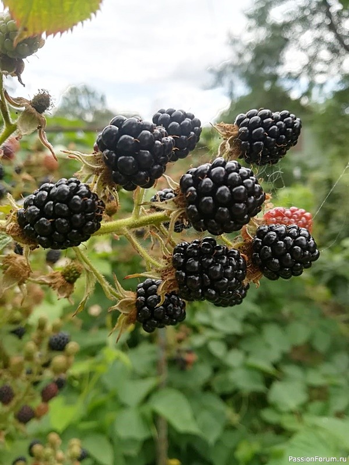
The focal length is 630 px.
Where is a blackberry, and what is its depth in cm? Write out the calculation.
Pixel: (61, 214)
Edge pixels: (19, 224), (103, 203)
Span in the image = √((103 − 19)² + (224 − 203)²) = 87 px
Real span ≈ 2.4 cm
Depth = focal length × real span ÷ span in the image = 630 × 2.4 ÷ 87 = 17.4 cm
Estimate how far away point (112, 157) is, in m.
0.175
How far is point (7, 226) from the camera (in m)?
0.179
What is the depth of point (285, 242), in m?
0.191
